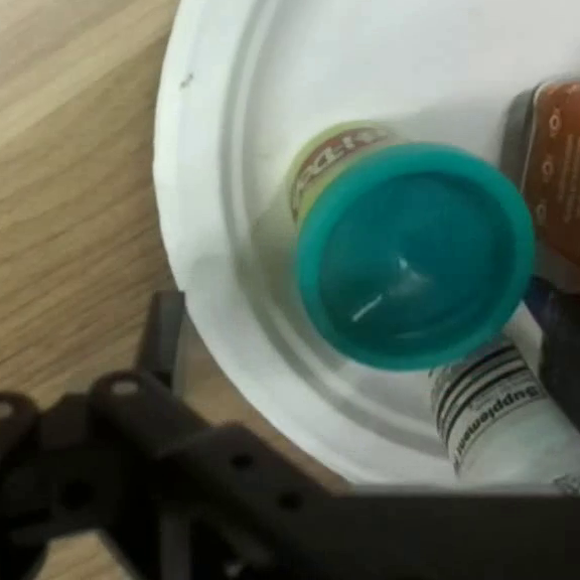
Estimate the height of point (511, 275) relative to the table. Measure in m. around 0.061 metres
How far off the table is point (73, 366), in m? around 0.000 metres
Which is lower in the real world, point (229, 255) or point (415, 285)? point (229, 255)
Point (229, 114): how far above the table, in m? around 0.020 metres
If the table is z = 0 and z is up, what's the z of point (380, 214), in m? around 0.052 metres
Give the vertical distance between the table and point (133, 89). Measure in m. around 0.000 metres
